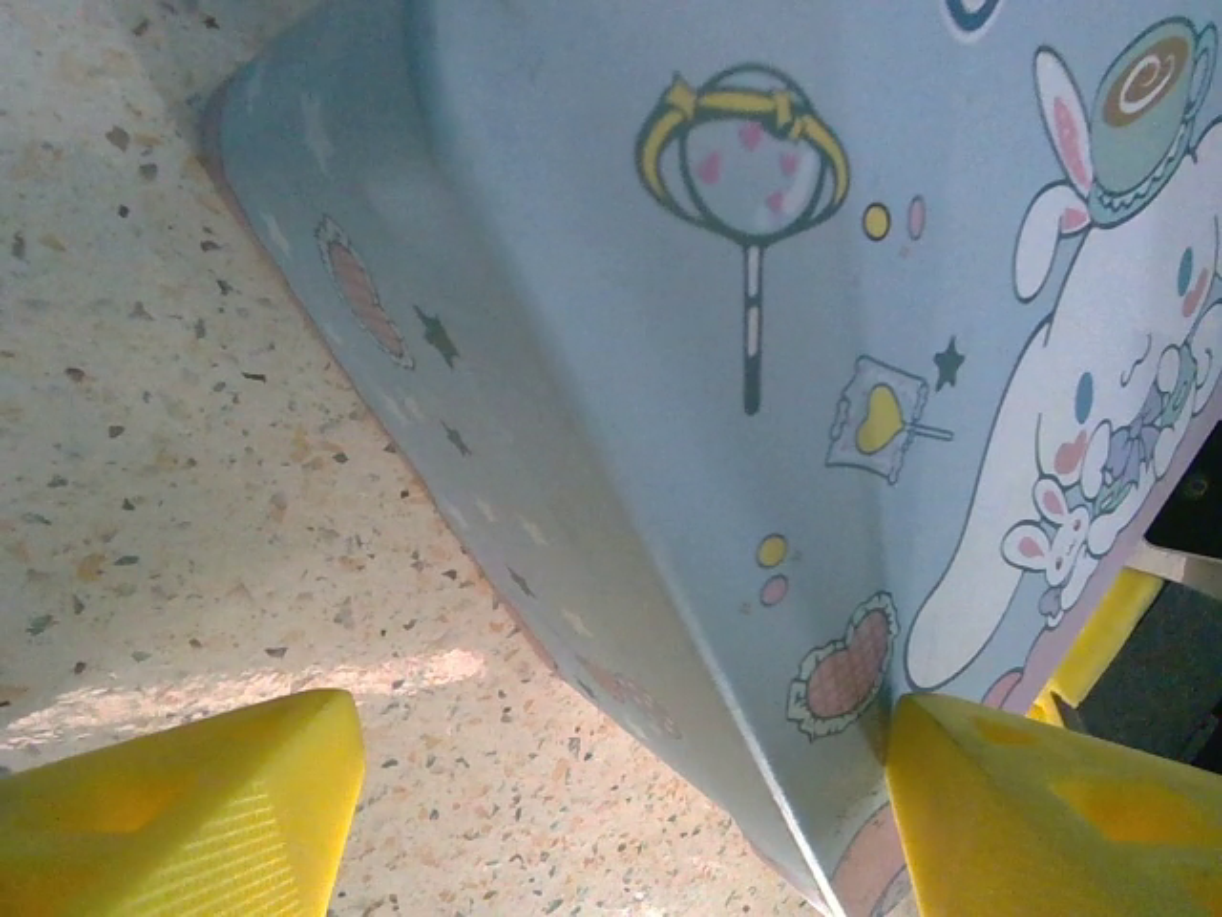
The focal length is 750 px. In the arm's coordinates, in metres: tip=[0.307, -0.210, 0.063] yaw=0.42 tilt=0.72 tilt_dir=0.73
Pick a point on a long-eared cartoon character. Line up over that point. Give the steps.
Long-eared cartoon character: pixel (1129, 383)
Spot straight below the gripper: (433, 588)
Gap right in the picture ≈ 0.081 m
Gap up in the picture ≈ 0.038 m
Picture right, in the arm's axes = (cos(yaw), sin(yaw)) = (cos(0.42), sin(0.42)) = (0.913, 0.408)
Picture up, in the arm's axes = (-sin(yaw), cos(yaw)) = (-0.408, 0.913)
Move = gap right × picture right + gap up × picture up = 0.081 × (0.913, 0.408) + 0.038 × (-0.408, 0.913) = (0.058, 0.068) m
Target = tip + move = (0.307, -0.210) + (0.058, 0.068) = (0.365, -0.142) m
Length of the move = √(0.058² + 0.068²) = 0.089 m
Lined up before moving (within 0.02 m)? 0.089 ≥ 0.02, so no
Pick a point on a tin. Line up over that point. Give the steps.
Tin: pixel (632, 289)
Spot straight below the gripper: (433, 588)
Gap right in the picture ≈ -0.016 m, after correcting for the viewing angle (in raw pixels, the point is right of the landing spot)
Gap up in the picture ≈ 0.055 m
Picture right, in the arm's axes = (cos(yaw), sin(yaw)) = (cos(0.42), sin(0.42)) = (0.913, 0.408)
Picture up, in the arm's axes = (-sin(yaw), cos(yaw)) = (-0.408, 0.913)
Move = gap right × picture right + gap up × picture up = -0.016 × (0.913, 0.408) + 0.055 × (-0.408, 0.913) = (-0.037, 0.044) m
Target = tip + move = (0.307, -0.210) + (-0.037, 0.044) = (0.270, -0.166) m
Length of the move = √((-0.037)² + 0.044²) = 0.057 m
Lined up before moving (within 0.02 m)? 0.057 ≥ 0.02, so no
